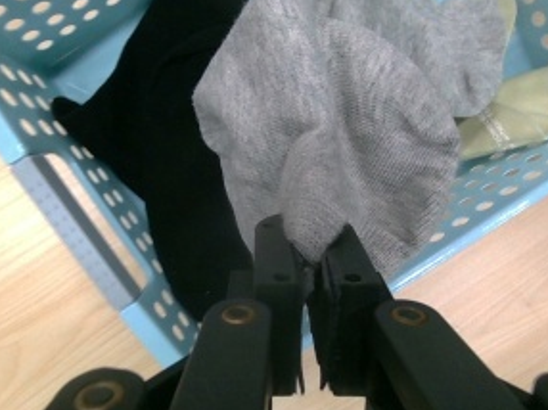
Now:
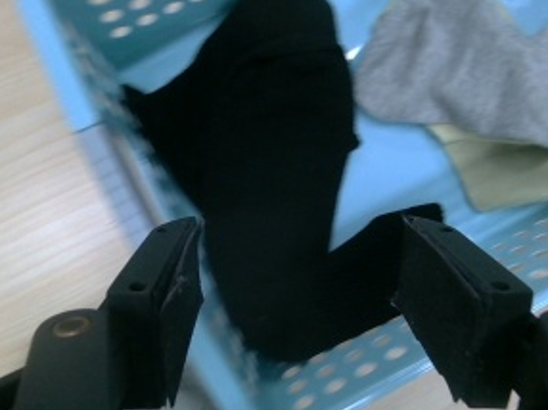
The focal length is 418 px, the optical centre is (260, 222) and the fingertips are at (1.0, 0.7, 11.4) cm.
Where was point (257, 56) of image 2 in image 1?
[177, 53]
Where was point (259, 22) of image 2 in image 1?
[176, 17]
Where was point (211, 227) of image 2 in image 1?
[153, 216]
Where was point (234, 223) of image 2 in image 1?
[175, 210]
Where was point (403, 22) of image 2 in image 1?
[316, 0]
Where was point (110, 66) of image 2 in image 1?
[40, 79]
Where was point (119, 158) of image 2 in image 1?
[52, 183]
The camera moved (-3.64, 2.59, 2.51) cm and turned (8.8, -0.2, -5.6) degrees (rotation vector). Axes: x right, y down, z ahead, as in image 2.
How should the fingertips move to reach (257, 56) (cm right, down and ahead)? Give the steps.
Same point in image 1: (177, 53)
Lens distortion: small
Without the rotation = (177, 53) rotated by (-8.8, 0.2, 5.6) degrees = (196, 117)
Parallax in x = 196 - 257 = -61 px
Pixels from centre = 196 - 260 = -64 px
Depth = (focal length · move right - pixels from centre · move ahead) / parallax = (418 · (-3.64) - (-64) · 2.51) / (-61) = (-1521.52 - (-160.64)) / (-61) = -1360.88 / (-61) = 22.3 cm
Right of the camera = (x - centre x) · depth / focal length = (257 - 260) · 22.3 / 418 = -0.2 cm
Down from the camera = (y - centre y) · depth / focal length = (56 - 222) · 22.3 / 418 = -8.9 cm
From the fingertips = (right, down, depth) - fingertips = (-0.2, -8.9, 22.3) - (1.0, 0.7, 11.4) = (-1.2, -9.6, 10.9) cm
Between the fingers? no
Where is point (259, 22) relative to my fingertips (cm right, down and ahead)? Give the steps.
Same point in image 1: (176, 17)
Lens distortion: small
Without the rotation = (176, 17) rotated by (-8.8, 0.2, 5.6) degrees = (199, 85)
Parallax in y = 85 - 22 = 63 px
Pixels from centre = 85 - 222 = -137 px
Depth = (focal length · move down - pixels from centre · move ahead) / parallax = (418 · 2.59 - (-137) · 2.51) / 63 = (1082.62 - (-343.87)) / 63 = 1426.49 / 63 = 22.6 cm
Right of the camera = (x - centre x) · depth / focal length = (259 - 260) · 22.6 / 418 = -0.1 cm
Down from the camera = (y - centre y) · depth / focal length = (22 - 222) · 22.6 / 418 = -10.8 cm
From the fingertips = (right, down, depth) - fingertips = (-0.1, -10.8, 22.6) - (1.0, 0.7, 11.4) = (-1.1, -11.5, 11.2) cm
Between the fingers? no
